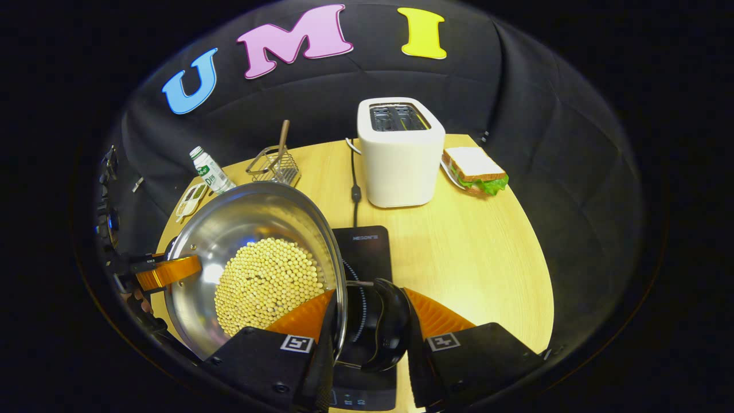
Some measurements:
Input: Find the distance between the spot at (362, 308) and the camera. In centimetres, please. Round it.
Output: 17 centimetres
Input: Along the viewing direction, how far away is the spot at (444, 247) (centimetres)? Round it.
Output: 28 centimetres
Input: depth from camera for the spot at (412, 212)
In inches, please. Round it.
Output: 13 inches
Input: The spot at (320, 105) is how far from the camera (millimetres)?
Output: 536 millimetres
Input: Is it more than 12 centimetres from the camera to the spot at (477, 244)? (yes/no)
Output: yes
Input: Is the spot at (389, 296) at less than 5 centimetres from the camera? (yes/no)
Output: no
